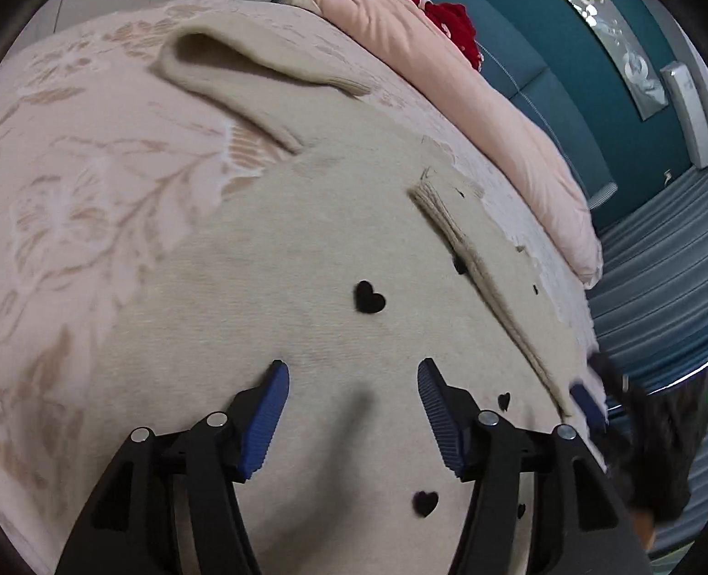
[request] For this image, determine the depth of point [500, 81]. Measure in cm. No need to be exact. Leave out the unit.
[reply] 109
[request] How far from point [421, 232] is point [500, 81]? Measure in cm. No need to be exact. Leave out the unit.
[reply] 158
[request] How far into the scene is point [189, 126], counting from the camera? Measure in cm. No need to be exact. Leave out the unit.
[reply] 13
[request] Camera-to-point [421, 232] range? Measure in cm. No need to be exact. Leave out the unit.
[reply] 24
[request] Estimate how far from the lens point [175, 93] is. Measure in cm. No need to be exact. Leave out the unit.
[reply] 13
[request] Estimate the distance between the camera and point [516, 162]. Measure in cm. No need to be exact. Leave out the unit.
[reply] 72
